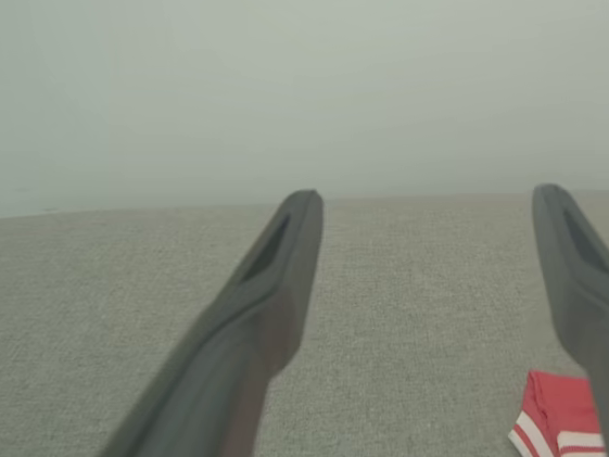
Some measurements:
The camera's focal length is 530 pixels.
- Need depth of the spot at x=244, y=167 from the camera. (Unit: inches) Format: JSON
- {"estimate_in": 27}
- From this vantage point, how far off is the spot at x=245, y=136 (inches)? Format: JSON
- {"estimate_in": 26}
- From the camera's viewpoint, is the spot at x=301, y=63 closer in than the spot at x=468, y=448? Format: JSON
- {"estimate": false}
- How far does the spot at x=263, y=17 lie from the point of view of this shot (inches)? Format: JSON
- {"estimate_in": 23}
